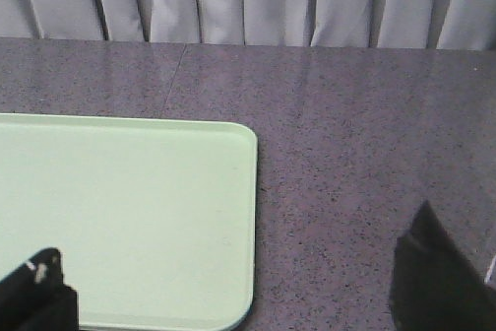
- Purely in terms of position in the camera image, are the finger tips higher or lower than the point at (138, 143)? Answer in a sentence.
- In the camera image, the finger tips appear lower than the point at (138, 143).
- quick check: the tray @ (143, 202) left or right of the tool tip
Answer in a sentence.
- The tray @ (143, 202) is positioned to the gripper's left.
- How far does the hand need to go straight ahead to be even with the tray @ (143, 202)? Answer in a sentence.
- Looking down the gripper's axis, the fingertips are behind the tray @ (143, 202) by 295 millimeters.
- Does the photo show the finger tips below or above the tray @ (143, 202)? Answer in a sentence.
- In the photo, the finger tips are below the tray @ (143, 202).
